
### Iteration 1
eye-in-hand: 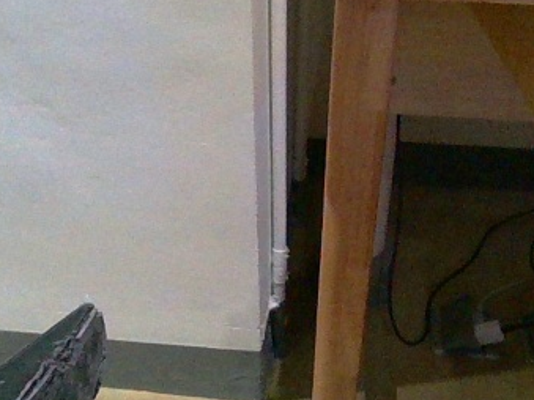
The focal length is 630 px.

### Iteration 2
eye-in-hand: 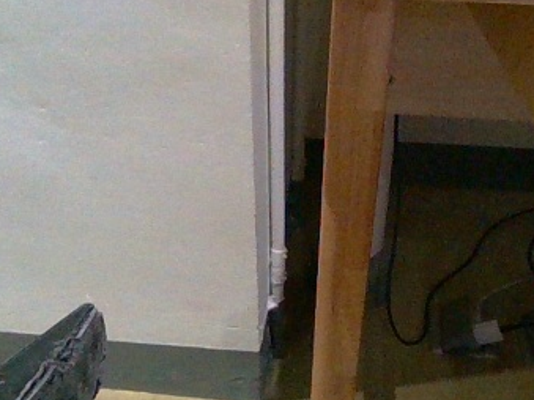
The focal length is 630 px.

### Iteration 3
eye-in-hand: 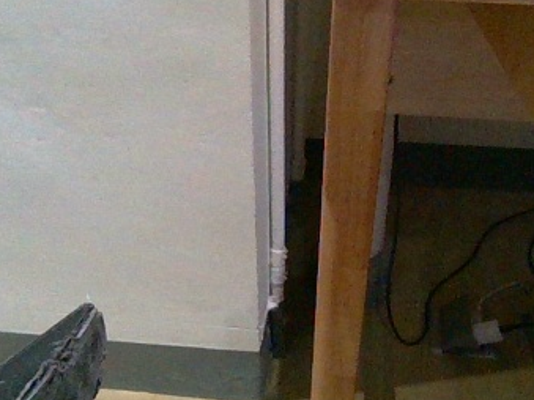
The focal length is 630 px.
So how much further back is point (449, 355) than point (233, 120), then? 33.5 cm
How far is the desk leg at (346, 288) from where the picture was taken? 48.1 cm
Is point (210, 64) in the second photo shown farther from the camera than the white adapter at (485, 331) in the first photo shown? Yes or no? No
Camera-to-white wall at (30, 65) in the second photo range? 72.7 cm
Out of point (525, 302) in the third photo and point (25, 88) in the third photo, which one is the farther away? Point (525, 302) in the third photo
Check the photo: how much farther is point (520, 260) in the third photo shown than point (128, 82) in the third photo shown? 57.3 cm
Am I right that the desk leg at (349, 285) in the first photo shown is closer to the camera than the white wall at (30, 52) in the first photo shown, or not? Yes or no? Yes
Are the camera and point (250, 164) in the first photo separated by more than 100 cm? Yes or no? No
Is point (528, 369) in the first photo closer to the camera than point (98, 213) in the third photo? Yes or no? No
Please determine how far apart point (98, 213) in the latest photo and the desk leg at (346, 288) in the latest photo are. 44.9 cm
